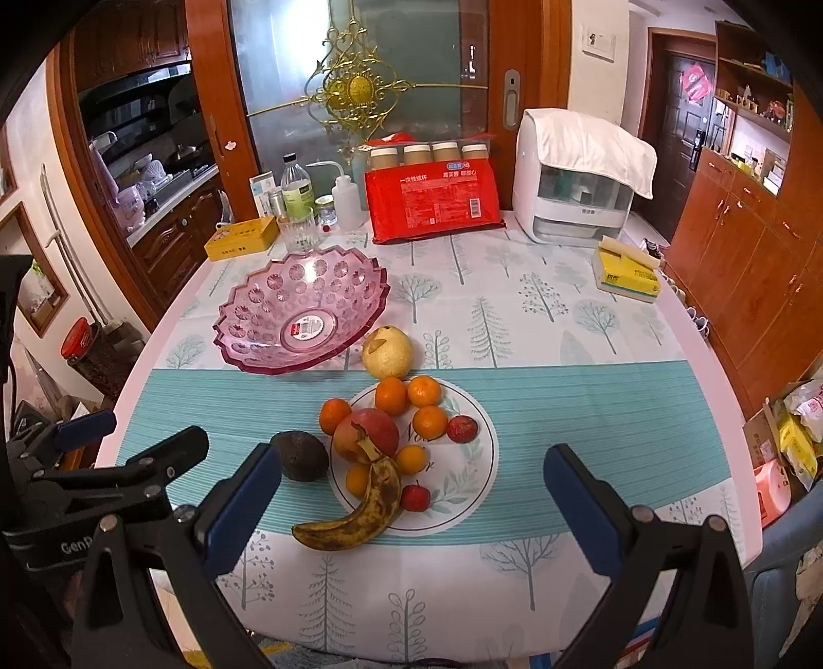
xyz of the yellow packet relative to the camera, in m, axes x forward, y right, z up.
0.483, 0.404, 0.153
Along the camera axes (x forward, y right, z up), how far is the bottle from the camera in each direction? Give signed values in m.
0.632, -0.277, 0.376
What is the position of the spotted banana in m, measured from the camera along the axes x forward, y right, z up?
0.282, -0.052, -0.155
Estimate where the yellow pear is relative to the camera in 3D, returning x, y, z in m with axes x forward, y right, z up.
0.382, -0.031, 0.001
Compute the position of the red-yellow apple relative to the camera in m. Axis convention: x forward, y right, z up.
0.293, -0.044, -0.078
